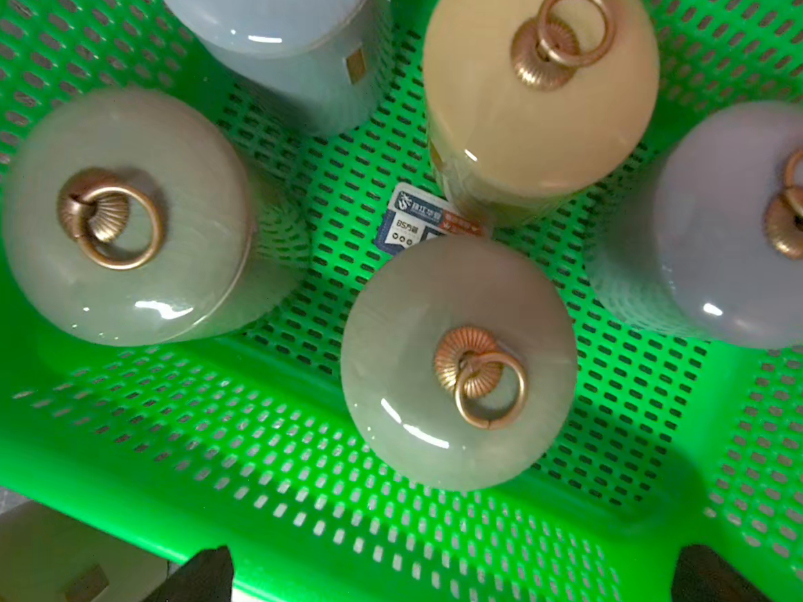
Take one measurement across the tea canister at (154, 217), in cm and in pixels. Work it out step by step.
Physical size ≈ 7.7 cm
Endpoints: (51, 321), (229, 143)
Size in the image = √((229 − 51)² + (321 − 143)²) = 252 px
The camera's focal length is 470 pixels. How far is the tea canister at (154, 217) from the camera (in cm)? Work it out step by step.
Distance from the camera = focal length × physical size ÷ size in the image = 470 × 7.7 ÷ 252 = 14.4 cm
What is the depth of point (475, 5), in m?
0.150
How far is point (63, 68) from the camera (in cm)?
17.7
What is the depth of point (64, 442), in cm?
14.8
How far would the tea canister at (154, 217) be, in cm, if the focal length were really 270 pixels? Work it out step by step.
Distance from the camera = focal length × physical size ÷ size in the image = 270 × 7.7 ÷ 252 = 8.2 cm
